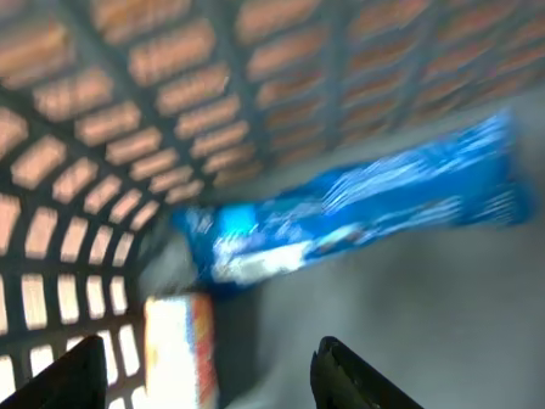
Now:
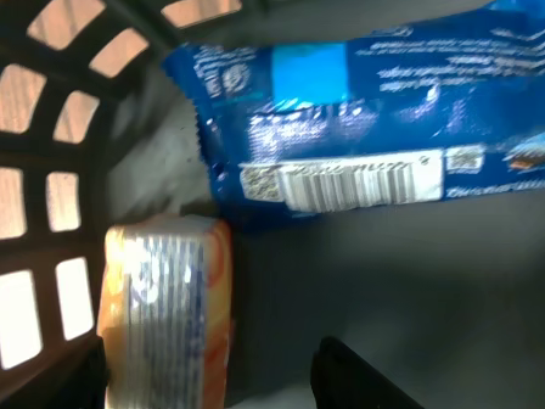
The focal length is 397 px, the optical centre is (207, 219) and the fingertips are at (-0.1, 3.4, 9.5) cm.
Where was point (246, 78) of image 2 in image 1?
[212, 221]
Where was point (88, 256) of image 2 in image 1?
[132, 322]
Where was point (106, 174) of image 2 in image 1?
[138, 276]
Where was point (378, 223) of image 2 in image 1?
[277, 286]
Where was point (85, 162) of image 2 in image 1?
[126, 270]
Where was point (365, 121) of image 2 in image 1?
[262, 237]
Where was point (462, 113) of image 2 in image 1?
[300, 229]
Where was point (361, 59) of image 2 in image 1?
[260, 209]
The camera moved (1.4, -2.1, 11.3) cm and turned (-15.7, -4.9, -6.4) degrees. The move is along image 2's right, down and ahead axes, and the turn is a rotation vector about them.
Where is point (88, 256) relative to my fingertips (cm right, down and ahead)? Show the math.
Match in image 1: (132, 322)
Lens distortion: small
Corrected for the turn = (132, 322) rotated by (15.7, 4.9, 6.4) degrees = (164, 204)
Disparity in x = 164 - 88 = 76 px
Pixels from centre = 164 - 207 = -43 px
Depth = (focal length * move right - pixels from centre * move ahead) / disparity = (397 * 1.4 - (-43) * 11.3) / 76 = (555.8 - (-485.9)) / 76 = 1041.7 / 76 = 13.7 cm
Right of the camera = (x - centre x) * depth / focal length = (88 - 207) * 13.7 / 397 = -4.1 cm
Down from the camera = (y - centre y) * depth / focal length = (256 - 219) * 13.7 / 397 = 1.3 cm
Offset = (right, down, depth) - fingertips = (-4.1, 1.3, 13.7) - (-0.1, 3.4, 9.5) = (-4.0, -2.1, 4.2) cm
If I closed now, would that point be between the fingertips? no
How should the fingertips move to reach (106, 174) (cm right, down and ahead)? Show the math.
Match in image 1: (138, 276)
Lens distortion: small
Corrected for the turn = (138, 276) rotated by (15.7, 4.9, 6.4) degrees = (173, 161)
Disparity in x = 173 - 106 = 67 px
Pixels from centre = 173 - 207 = -34 px
Depth = (focal length * move right - pixels from centre * move ahead) / disparity = (397 * 1.4 - (-34) * 11.3) / 67 = (555.8 - (-384.2)) / 67 = 940 / 67 = 14.0 cm
Right of the camera = (x - centre x) * depth / focal length = (106 - 207) * 14.0 / 397 = -3.6 cm
Down from the camera = (y - centre y) * depth / focal length = (174 - 219) * 14.0 / 397 = -1.6 cm
Offset = (right, down, depth) - fingertips = (-3.6, -1.6, 14.0) - (-0.1, 3.4, 9.5) = (-3.5, -5.0, 4.5) cm
If I closed now, would that point be between the fingertips? no
